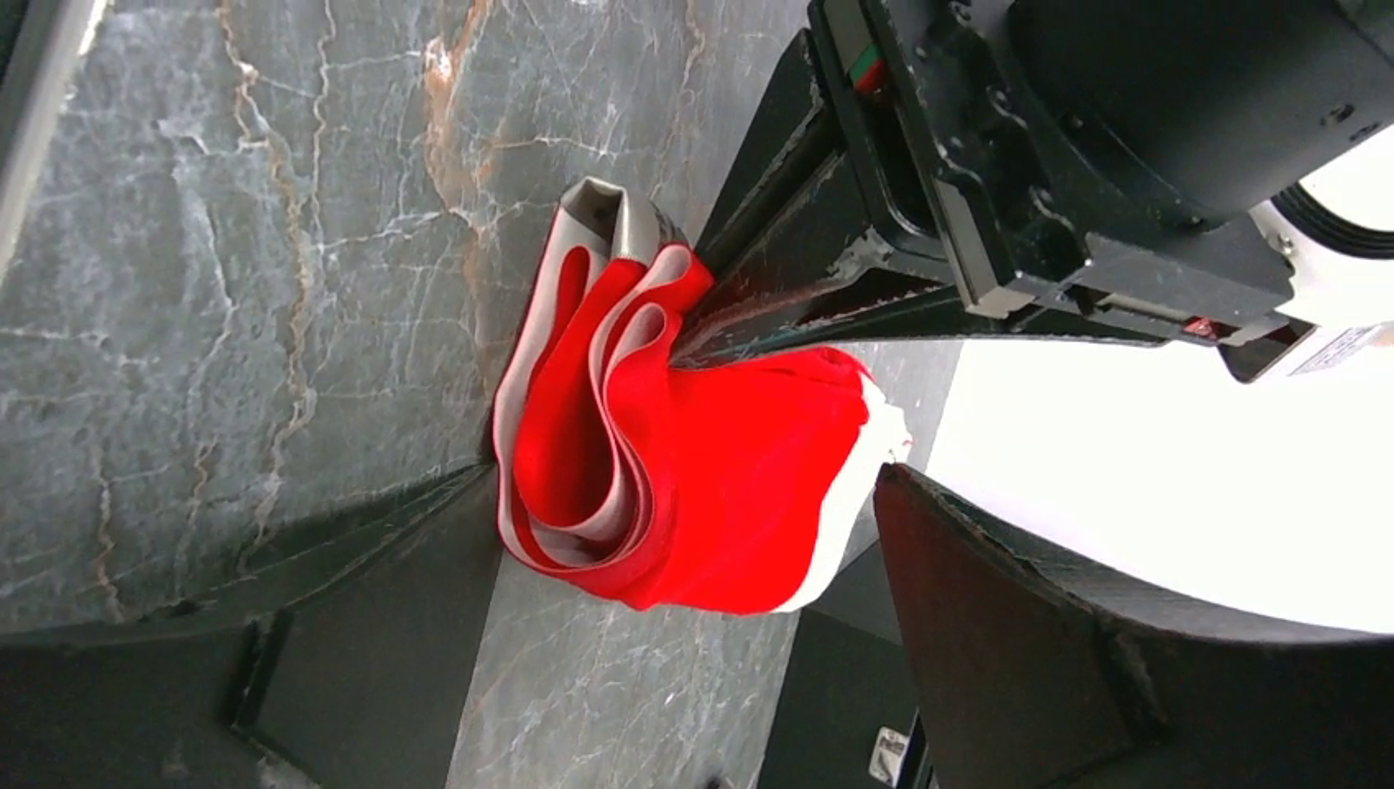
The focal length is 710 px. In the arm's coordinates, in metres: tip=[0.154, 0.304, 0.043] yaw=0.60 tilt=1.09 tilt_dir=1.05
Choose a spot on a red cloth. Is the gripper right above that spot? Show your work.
Red cloth: pixel (689, 475)
Spot straight below the gripper: (648, 464)
Error right in the image ~ 0.025 m
Error up in the image ~ -0.020 m
Image right, in the arm's axes = (cos(yaw), sin(yaw)) = (cos(0.60), sin(0.60)) = (0.825, 0.565)
Image up, in the arm's axes = (-sin(yaw), cos(yaw)) = (-0.565, 0.825)
Move = error right * image right + error up * image up = 0.025 * (0.825, 0.565) + (-0.020) * (-0.565, 0.825) = (0.032, -0.002) m
Goal = tip + move = (0.154, 0.304) + (0.032, -0.002) = (0.186, 0.302) m
Distance to move = sqrt(0.032**2 + (-0.002)**2) = 0.032 m
Lined up (within 0.02 m)? 0.032 >= 0.02, so no
